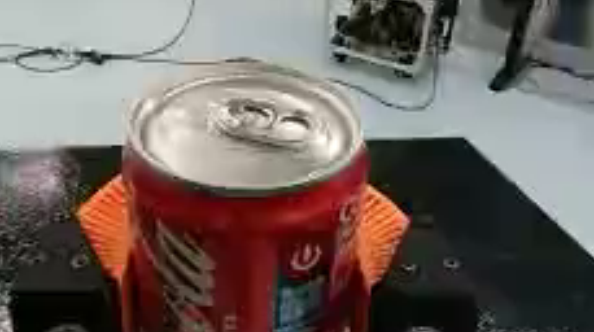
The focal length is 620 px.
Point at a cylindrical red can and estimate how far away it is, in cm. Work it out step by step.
Position in the image: (281, 289)
Endpoints: (130, 276), (356, 276)
Apparent span = 356 - 130 = 226 px
Real span ~ 5.2 cm
Distance from the camera = focal length * real span / apparent span = 620 * 5.2 / 226 = 14.3 cm
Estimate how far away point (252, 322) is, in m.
0.14
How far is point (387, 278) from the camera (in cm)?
13.9
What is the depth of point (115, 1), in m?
3.57
